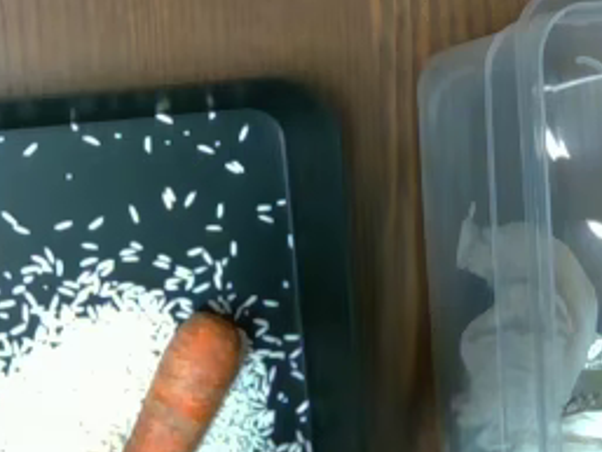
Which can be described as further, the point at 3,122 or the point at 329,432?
the point at 329,432

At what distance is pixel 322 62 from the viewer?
31.9 cm

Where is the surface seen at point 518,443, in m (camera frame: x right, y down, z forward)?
(0.082, 0.082, 0.300)

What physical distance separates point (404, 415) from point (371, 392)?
0.020 metres

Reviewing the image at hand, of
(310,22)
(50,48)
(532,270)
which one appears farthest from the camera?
(310,22)

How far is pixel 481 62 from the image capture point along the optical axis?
27.7cm

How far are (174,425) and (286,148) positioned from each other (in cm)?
11.7

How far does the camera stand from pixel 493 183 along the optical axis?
0.276 meters

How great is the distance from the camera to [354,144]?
0.327 metres

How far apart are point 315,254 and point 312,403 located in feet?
0.214

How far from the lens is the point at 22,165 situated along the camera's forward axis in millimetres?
285

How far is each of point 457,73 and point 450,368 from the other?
0.129m

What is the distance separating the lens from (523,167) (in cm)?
24.7

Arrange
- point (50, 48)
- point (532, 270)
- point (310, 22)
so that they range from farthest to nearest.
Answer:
point (310, 22), point (50, 48), point (532, 270)

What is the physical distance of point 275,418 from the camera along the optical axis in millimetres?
328

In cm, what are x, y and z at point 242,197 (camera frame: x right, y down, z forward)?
(-2.4, -1.2, 31.3)

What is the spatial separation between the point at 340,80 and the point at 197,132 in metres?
0.066

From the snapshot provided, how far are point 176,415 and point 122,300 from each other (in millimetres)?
49

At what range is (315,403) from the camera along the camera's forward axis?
13.02 inches

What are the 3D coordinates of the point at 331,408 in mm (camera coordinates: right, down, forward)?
(12, 75, 326)

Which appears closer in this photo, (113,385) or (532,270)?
(532,270)

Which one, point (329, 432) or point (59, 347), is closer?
point (59, 347)

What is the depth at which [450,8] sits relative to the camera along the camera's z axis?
33.4cm
